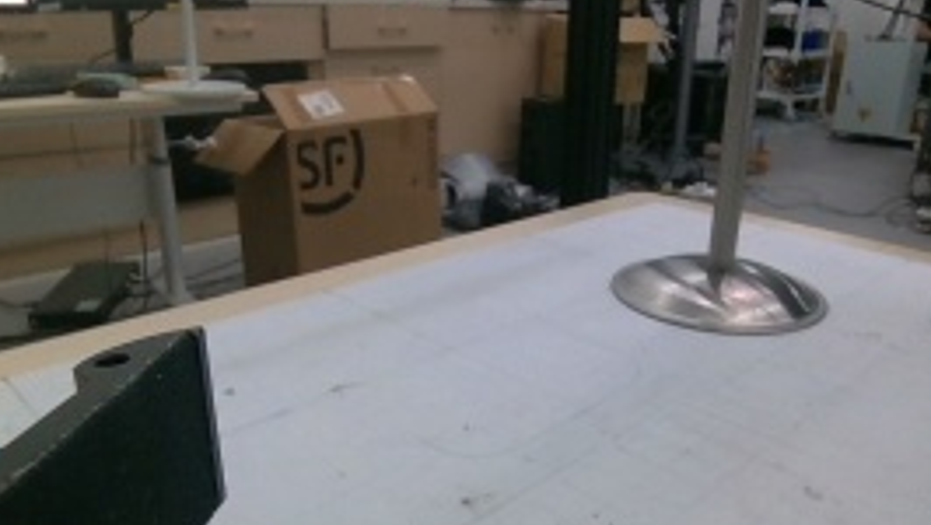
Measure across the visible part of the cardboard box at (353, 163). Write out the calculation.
True size ≈ 52.1 cm
Edges: (236, 191), (434, 144)
Size in pixels = √((434 - 236)² + (191 - 144)²) = 204 px
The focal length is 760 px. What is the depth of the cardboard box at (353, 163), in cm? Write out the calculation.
Distance = focal length · true size / size in pixels = 760 · 52.1 / 204 = 194.1 cm
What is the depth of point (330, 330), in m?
0.47
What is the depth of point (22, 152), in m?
2.01
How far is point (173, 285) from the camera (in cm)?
191.7
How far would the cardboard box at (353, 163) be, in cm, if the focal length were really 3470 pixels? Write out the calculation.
Distance = focal length · true size / size in pixels = 3470 · 52.1 / 204 = 886.2 cm
